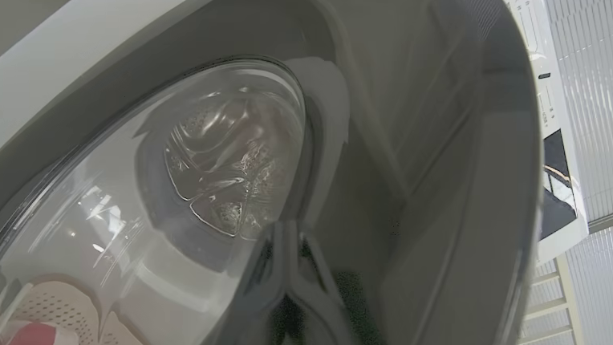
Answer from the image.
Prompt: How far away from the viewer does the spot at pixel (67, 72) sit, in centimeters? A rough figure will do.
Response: 44

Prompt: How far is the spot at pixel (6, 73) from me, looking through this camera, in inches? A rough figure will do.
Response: 17

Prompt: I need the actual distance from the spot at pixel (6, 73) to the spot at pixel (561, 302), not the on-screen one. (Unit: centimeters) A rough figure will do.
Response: 231

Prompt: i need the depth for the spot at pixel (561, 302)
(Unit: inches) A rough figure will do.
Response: 75

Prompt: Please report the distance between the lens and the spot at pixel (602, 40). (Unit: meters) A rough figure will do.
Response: 1.58

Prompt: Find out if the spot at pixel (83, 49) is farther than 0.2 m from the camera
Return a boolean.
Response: True

